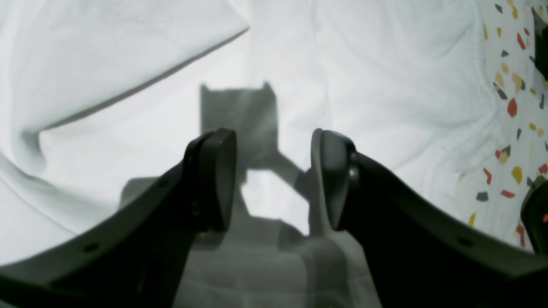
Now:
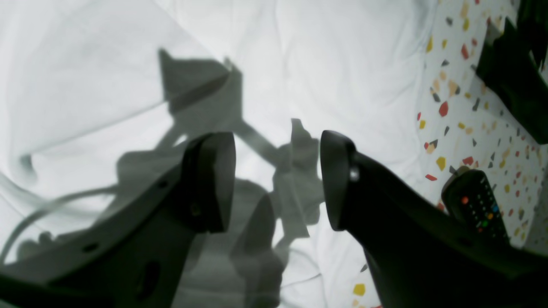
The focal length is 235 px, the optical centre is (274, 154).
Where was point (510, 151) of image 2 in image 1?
out of view
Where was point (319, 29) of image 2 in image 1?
out of view
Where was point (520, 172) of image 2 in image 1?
out of view
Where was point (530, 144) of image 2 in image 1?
out of view
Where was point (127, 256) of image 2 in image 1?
on the gripper
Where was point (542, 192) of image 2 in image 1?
out of view
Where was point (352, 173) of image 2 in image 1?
on the gripper
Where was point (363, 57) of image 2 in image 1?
out of view
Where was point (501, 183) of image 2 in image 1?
out of view
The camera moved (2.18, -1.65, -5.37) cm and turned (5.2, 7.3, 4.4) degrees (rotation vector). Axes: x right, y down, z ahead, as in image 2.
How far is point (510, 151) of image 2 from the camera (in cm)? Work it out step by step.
Same point in image 1: out of view, so can't triangulate
Estimated depth ≈ 27.4 cm
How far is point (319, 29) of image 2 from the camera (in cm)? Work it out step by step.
Same point in image 1: out of view, so can't triangulate
Estimated depth ≈ 14.6 cm
